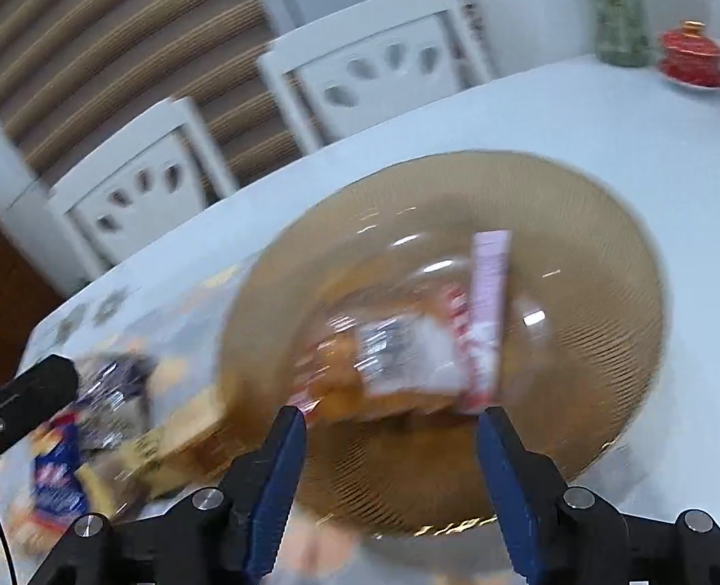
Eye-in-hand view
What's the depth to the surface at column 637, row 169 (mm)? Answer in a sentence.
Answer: From the viewpoint of this photo, the surface at column 637, row 169 is 339 millimeters away.
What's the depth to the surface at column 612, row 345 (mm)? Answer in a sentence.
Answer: From the viewpoint of this photo, the surface at column 612, row 345 is 190 millimeters away.
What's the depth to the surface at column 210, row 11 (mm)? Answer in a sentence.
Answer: From the viewpoint of this photo, the surface at column 210, row 11 is 1263 millimeters away.
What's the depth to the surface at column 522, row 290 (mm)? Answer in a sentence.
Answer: From the viewpoint of this photo, the surface at column 522, row 290 is 255 millimeters away.
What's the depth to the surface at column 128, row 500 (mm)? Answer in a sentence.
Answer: From the viewpoint of this photo, the surface at column 128, row 500 is 252 millimeters away.
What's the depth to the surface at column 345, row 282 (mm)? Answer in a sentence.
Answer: From the viewpoint of this photo, the surface at column 345, row 282 is 314 millimeters away.
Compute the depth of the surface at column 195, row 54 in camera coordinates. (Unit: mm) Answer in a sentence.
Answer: The surface at column 195, row 54 lies at roughly 1357 millimeters from the camera.
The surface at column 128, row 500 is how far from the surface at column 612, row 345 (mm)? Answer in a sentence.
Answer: The distance separating the surface at column 612, row 345 and the surface at column 128, row 500 is roughly 338 millimeters.
